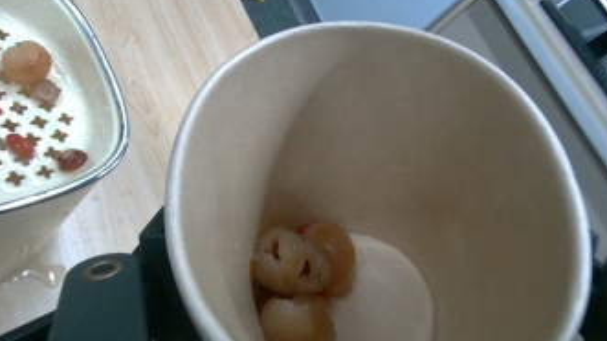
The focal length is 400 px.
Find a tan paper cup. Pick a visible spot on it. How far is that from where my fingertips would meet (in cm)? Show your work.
Where the fingertips would meet: pixel (345, 188), depth ≈ 11.2 cm
Tan paper cup: pixel (356, 125), depth ≈ 12.1 cm
Forward = object depth - fingertip depth = 12.1 - 11.2 = 0.9 cm
Right of the fingertips ≈ 0.4 cm
Down from the fingertips ≈ -1.8 cm
Total distance = sqrt(forward^2 + right^2 + down^2) = sqrt(0.9^2 + 0.4^2 + (-1.8)^2) = 2.1 cm
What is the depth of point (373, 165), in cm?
13.4
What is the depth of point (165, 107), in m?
0.381
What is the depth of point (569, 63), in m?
1.207
